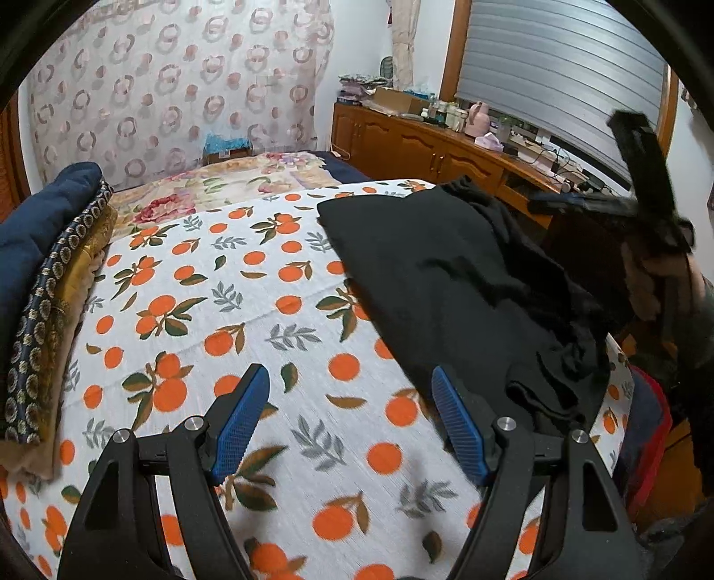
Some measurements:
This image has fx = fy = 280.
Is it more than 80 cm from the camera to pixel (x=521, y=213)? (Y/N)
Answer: Y
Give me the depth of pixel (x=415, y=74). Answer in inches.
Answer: About 57 in.
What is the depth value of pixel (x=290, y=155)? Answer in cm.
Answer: Depth: 117 cm.
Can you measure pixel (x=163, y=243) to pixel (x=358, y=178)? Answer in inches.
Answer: Somewhere around 36 in.
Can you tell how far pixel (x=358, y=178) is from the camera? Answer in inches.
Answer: 40 in, roughly.
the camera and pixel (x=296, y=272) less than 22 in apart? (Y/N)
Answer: Y
